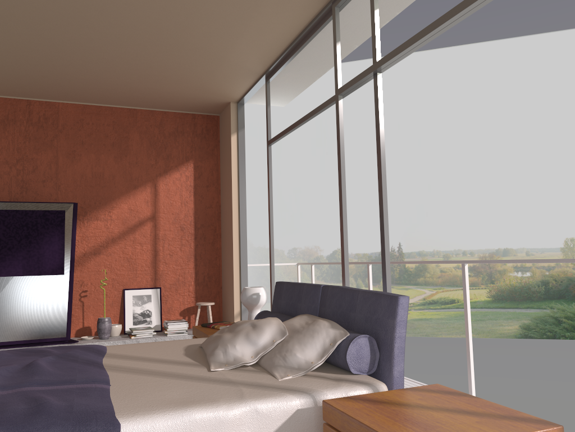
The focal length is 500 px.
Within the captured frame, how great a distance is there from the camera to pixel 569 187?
2028 cm

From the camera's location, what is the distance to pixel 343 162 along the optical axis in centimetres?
380

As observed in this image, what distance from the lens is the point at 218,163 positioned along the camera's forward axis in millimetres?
6837

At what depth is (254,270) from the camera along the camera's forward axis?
79.3 ft

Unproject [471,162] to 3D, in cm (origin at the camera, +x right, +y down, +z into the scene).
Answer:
(796, -231, 2149)

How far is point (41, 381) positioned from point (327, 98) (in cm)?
2254

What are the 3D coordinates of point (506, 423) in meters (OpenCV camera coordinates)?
(0.72, 0.68, 1.64)

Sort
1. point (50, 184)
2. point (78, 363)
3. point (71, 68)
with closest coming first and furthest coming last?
point (78, 363)
point (71, 68)
point (50, 184)

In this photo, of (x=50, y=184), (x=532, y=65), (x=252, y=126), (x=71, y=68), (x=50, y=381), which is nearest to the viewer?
(x=50, y=381)

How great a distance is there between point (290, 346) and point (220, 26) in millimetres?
2986

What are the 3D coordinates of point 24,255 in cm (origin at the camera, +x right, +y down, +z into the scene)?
(-289, 44, 548)

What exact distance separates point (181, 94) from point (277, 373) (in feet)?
14.7

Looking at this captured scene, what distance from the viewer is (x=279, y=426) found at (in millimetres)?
1994

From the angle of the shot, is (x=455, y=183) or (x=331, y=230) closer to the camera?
(x=455, y=183)

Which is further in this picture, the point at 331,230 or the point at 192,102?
the point at 331,230

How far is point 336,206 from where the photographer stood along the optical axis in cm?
2316

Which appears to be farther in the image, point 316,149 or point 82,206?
point 316,149

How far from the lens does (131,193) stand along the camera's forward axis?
6.37m

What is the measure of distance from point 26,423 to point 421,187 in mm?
21564

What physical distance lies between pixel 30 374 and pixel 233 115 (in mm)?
4517

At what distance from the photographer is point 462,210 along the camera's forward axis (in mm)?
21463

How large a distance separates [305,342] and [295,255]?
2112cm

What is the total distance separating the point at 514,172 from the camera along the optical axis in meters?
20.9
